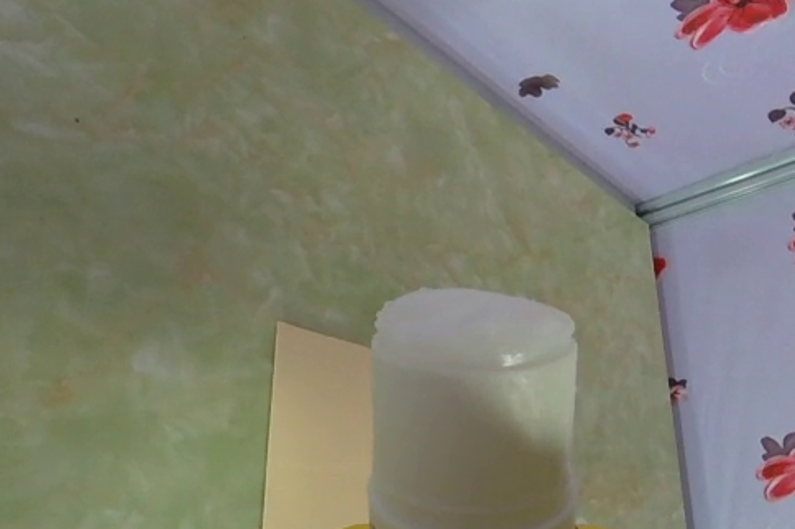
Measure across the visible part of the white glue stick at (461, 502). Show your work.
Actual span ≈ 2.4 cm
Edge pixels: (370, 502), (575, 504)
Apparent span = √((575 - 370)² + (504 - 502)²) = 205 px
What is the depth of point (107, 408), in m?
0.29
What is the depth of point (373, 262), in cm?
44.5
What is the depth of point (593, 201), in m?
0.75
